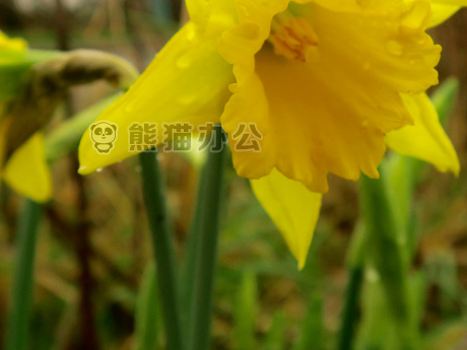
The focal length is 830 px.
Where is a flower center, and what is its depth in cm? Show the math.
Location: (293, 33)
Endpoints: (287, 8), (302, 61)
Apparent span = sqrt((302 - 287)^2 + (61 - 8)^2) = 55 px
Actual span ≈ 1.1 cm
Depth = focal length * actual span / apparent span = 830 * 1.1 / 55 = 16.6 cm
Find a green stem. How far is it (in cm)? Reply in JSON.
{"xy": [205, 274], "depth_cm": 15.9}
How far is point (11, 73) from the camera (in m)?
0.19
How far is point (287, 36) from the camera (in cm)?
16.9
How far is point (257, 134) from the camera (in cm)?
15.1
